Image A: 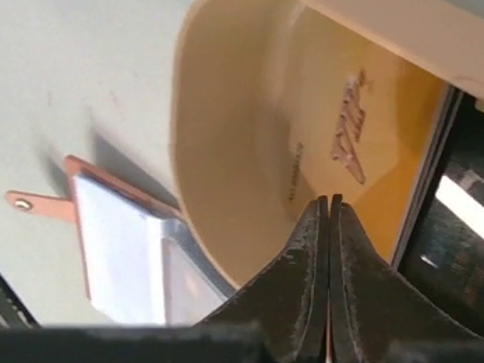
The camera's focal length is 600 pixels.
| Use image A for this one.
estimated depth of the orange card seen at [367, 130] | 17.3 centimetres. |
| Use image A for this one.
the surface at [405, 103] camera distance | 15.8 centimetres. |
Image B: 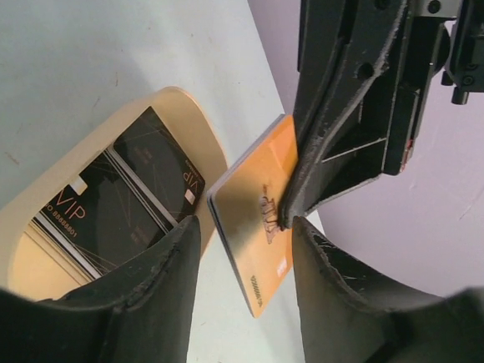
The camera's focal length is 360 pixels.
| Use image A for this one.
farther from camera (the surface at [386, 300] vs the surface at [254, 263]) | The surface at [254, 263]. |
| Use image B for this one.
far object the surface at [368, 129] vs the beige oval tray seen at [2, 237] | The surface at [368, 129]. |
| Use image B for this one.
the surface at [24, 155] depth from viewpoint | 19.1 centimetres. |
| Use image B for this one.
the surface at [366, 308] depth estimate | 5.0 centimetres. |
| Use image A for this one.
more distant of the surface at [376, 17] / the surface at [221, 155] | The surface at [221, 155]. |
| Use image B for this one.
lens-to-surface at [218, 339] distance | 31.3 centimetres. |
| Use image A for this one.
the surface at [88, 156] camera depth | 33.8 centimetres. |
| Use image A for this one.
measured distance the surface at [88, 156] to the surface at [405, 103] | 21.9 centimetres. |
